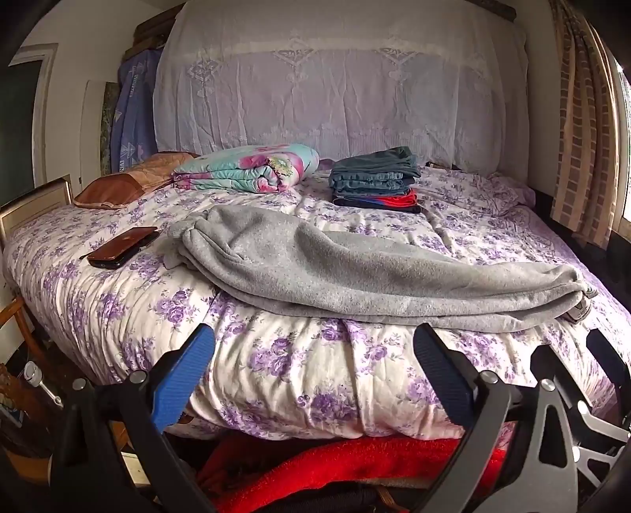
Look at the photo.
Question: Depth check: is the brown case at pixel (122, 247) in front of the brown pillow at pixel (126, 182) from the camera's point of view? Return JSON.
Answer: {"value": true}

Question: What distance separates the purple-flowered quilt at pixel (296, 375) from the camera? [centimetres] Return JSON.
Answer: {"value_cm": 19.9}

Question: How far away from the viewer does the red fleece blanket at pixel (355, 462) sit? [centimetres] Return JSON.
Answer: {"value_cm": 18.6}

Question: hey which is further back, the grey fleece pants at pixel (316, 272) or the surface at (191, 209)
Return JSON.
Answer: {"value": "surface at (191, 209)"}

Question: Please estimate how far the red fleece blanket at pixel (355, 462) lies from the purple-flowered quilt at pixel (296, 375). [centimetres] Return JSON.
Answer: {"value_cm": 12.7}

Question: Please tell me the depth of the rolled floral comforter at pixel (249, 168) as seen from the camera. [centimetres] Return JSON.
Answer: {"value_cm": 68.7}

